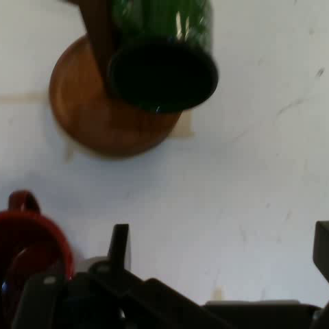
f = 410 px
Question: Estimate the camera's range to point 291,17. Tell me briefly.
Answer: The distance from the camera to point 291,17 is 47.5 centimeters.

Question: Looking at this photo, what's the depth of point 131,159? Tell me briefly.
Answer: Point 131,159 is at a depth of 42.9 centimeters.

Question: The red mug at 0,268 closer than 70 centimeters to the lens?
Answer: yep

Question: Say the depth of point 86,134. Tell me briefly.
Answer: The camera sees point 86,134 at a depth of 42.7 centimeters.

